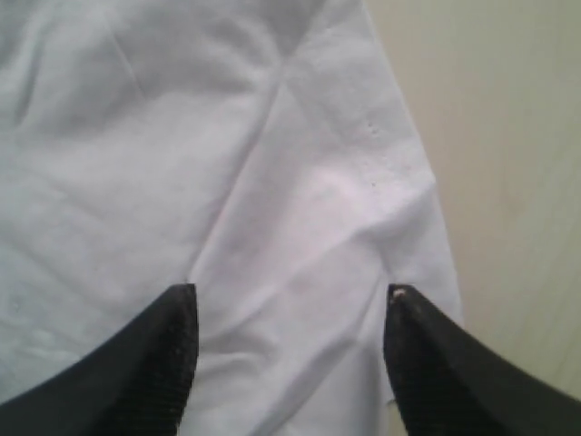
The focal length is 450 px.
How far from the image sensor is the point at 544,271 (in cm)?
15.2

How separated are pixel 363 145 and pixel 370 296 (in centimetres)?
5.3

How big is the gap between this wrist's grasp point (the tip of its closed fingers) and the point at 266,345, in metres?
0.05

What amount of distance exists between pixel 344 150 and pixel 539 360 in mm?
101

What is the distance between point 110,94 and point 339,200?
3.35 inches

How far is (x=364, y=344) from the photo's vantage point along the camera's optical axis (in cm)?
16.0

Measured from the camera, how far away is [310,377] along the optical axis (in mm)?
166

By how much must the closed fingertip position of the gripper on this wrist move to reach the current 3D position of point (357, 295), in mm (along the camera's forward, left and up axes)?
(38, -23, -3)

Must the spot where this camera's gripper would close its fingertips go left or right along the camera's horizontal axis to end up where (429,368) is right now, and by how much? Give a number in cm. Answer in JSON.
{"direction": "right", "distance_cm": 2.6}

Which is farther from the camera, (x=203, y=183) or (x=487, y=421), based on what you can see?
(x=203, y=183)

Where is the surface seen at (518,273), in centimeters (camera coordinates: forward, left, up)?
(15.2, -7.8, -2.6)

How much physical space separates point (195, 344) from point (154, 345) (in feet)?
0.11

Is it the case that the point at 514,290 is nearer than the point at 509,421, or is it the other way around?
the point at 509,421

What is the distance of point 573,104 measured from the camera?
14.0cm

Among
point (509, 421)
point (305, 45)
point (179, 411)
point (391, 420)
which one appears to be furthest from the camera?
point (391, 420)

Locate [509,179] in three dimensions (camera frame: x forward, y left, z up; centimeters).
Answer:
(14.6, -7.2, 0.6)

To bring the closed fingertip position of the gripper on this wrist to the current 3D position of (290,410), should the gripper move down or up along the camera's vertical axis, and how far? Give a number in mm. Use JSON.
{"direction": "down", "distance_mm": 47}

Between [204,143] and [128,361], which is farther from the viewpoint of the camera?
[204,143]

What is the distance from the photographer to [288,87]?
0.15 metres

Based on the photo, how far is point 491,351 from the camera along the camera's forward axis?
8.4 centimetres

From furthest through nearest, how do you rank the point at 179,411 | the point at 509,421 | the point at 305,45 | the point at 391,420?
the point at 391,420 → the point at 305,45 → the point at 179,411 → the point at 509,421

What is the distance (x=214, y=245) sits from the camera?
157 mm

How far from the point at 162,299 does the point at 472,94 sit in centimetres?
11.0

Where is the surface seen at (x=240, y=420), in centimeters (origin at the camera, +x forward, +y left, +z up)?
(17.0, 1.8, -8.4)

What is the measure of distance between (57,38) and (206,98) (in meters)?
0.05

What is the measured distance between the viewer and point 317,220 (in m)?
0.15

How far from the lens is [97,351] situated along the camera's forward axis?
82 millimetres
